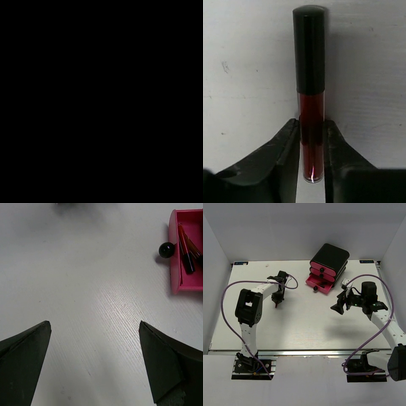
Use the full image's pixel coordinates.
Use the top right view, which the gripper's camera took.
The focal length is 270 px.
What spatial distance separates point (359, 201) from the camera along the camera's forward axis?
1.28 inches

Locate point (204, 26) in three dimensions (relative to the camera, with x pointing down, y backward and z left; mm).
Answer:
(-37, -133, 49)

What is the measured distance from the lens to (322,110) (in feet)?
0.452

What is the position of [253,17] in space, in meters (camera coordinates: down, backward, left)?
(-0.039, -0.124, 0.023)

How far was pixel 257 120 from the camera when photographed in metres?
0.161

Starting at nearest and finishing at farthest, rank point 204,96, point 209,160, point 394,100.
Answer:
1. point 394,100
2. point 204,96
3. point 209,160

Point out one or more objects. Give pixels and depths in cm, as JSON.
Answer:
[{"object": "thin makeup stick", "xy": [311, 100], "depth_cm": 13.1}]

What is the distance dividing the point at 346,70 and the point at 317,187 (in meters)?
0.093

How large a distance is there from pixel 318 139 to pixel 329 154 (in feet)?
0.175

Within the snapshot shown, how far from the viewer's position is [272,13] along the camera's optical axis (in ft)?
0.395

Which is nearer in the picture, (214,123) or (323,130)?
(323,130)

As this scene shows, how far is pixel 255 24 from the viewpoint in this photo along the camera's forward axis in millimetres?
126

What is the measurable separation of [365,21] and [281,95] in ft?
0.197

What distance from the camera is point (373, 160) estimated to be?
0.155m

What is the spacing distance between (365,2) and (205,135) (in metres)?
0.133

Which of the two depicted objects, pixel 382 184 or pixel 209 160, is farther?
pixel 209 160

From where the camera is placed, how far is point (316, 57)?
0.118 metres

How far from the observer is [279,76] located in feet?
0.456
